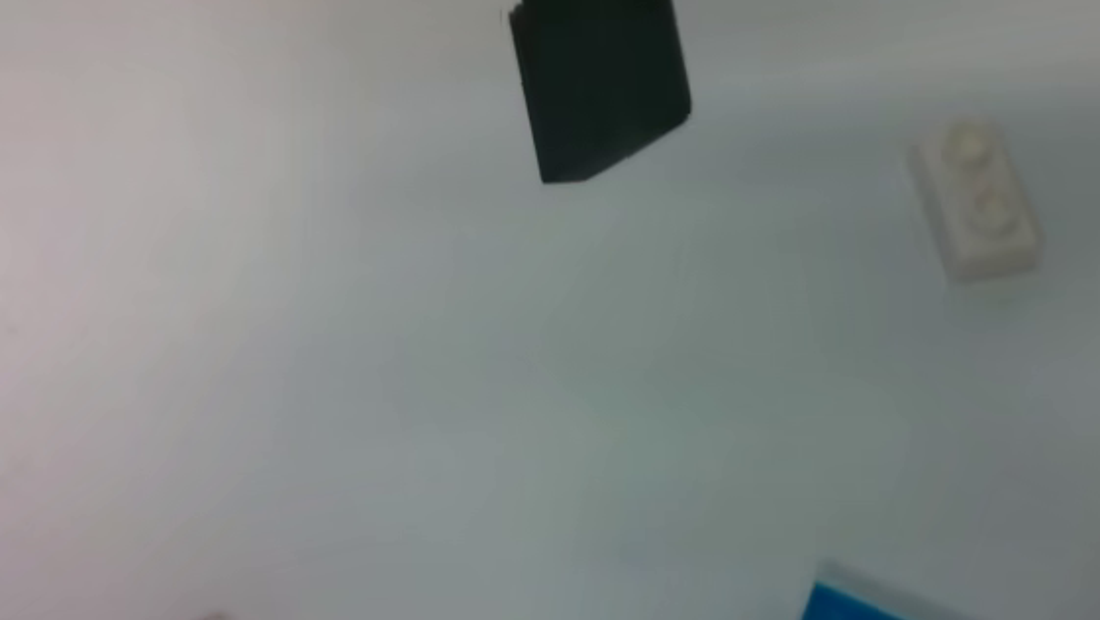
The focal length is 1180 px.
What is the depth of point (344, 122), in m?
0.256
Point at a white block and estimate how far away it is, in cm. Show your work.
Location: (987, 232)
Edge pixels: (930, 220), (1020, 186)
Size in the image = √((1020 − 930)² + (220 − 186)²) = 96 px
Physical size ≈ 1.9 cm
Depth = focal length × physical size ÷ size in the image = 1180 × 1.9 ÷ 96 = 23.4 cm
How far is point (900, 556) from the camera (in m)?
0.215
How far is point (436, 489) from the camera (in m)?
0.222
